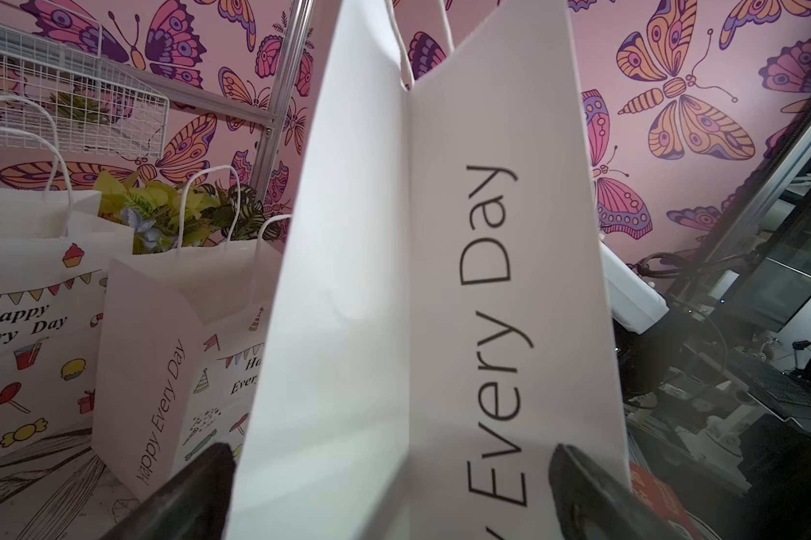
Relative to the hand, does the printed paper bag located at <26, 277> fall on the left or right?
Answer:
left
Ignoring left-right and up-down, how far ahead of the fingers along the gripper's axis is the printed paper bag located at <26, 277> in inches? Round it.
Answer:
9
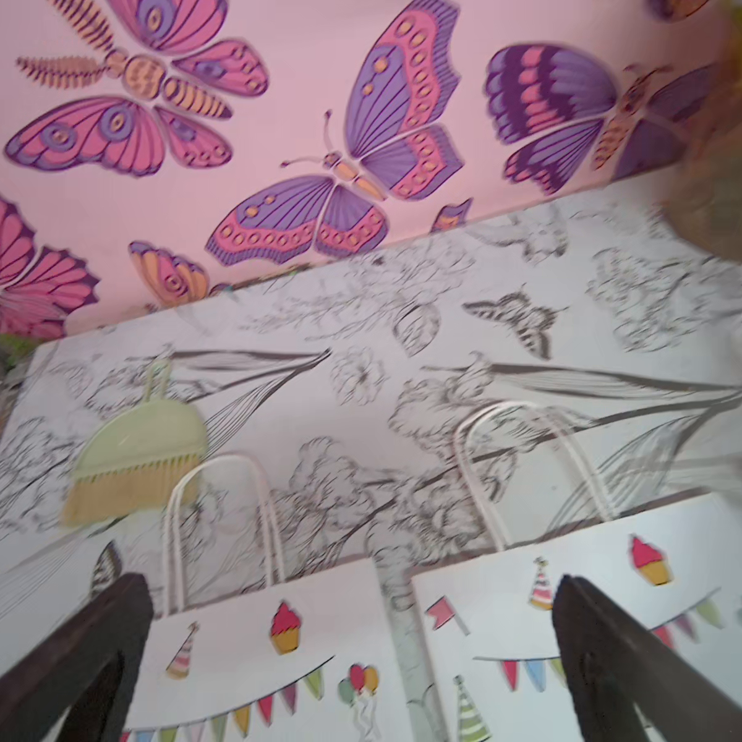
Relative to the hand, does the white bag located at <273, 663> fall on the left or right?
Answer:
left
Ignoring left-right and up-down, how far ahead of the fingers along the gripper's axis is the white bag located at <273, 663> in inches? Round it.
Answer:
3
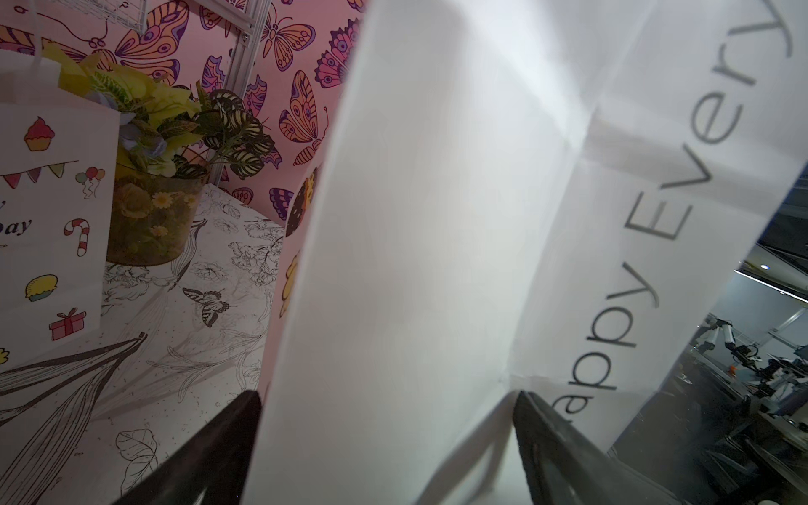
Relative to the hand, does the printed paper bag located at <57, 130> fall on the left or right?
Answer:
left
Ignoring left-right and up-down, how far ahead of the fingers along the gripper's axis is the printed paper bag located at <57, 130> in inches? Round it.
Answer:
7
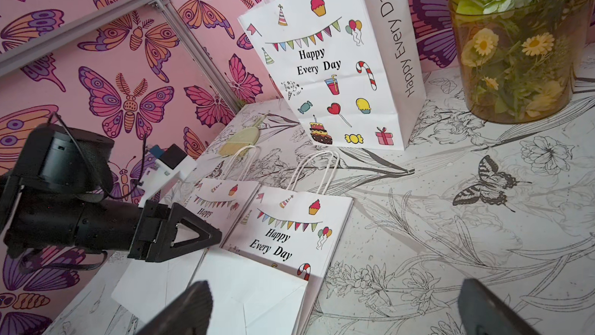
Relative to the hand, does the bag located at <314, 33> fall on the left or right?
Answer:
left
Ignoring left-right and up-down, how far ahead of the fingers along the gripper's axis is the bag located at <314, 33> in inches? Round it.
Answer:
13
